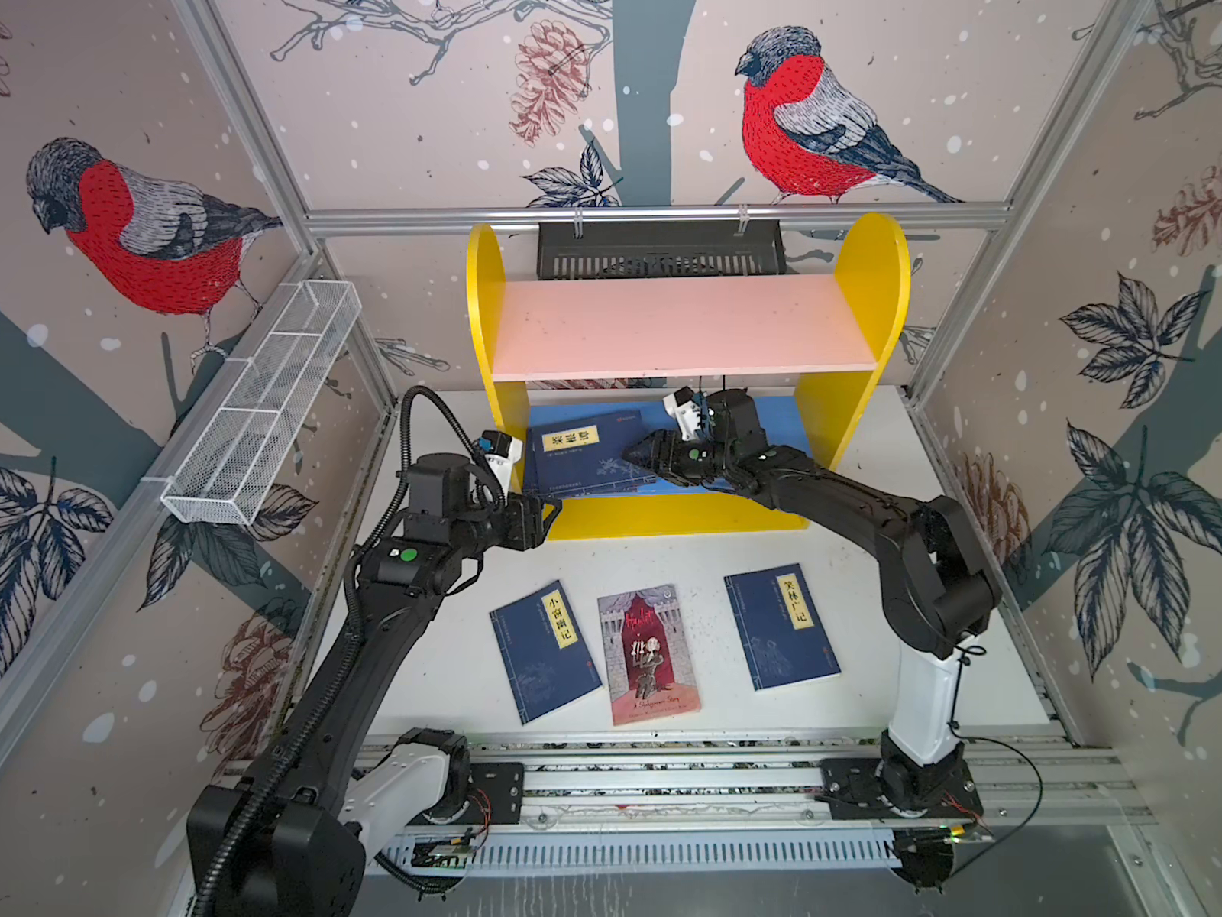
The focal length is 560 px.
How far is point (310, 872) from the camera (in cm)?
37.0
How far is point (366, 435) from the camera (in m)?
1.209
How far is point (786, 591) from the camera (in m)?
0.917
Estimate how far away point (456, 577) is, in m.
0.585
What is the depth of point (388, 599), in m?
0.511
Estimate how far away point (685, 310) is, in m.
0.771
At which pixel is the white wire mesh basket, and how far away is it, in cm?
(224, 479), 70.5 cm
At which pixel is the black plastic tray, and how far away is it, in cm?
(586, 255), 95.5 cm
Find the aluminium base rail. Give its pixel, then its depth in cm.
(751, 784), 76.1 cm
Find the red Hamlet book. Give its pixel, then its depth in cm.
(650, 674), 83.9 cm
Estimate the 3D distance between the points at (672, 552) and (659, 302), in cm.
44.0
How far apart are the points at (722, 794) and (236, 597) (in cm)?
74.0
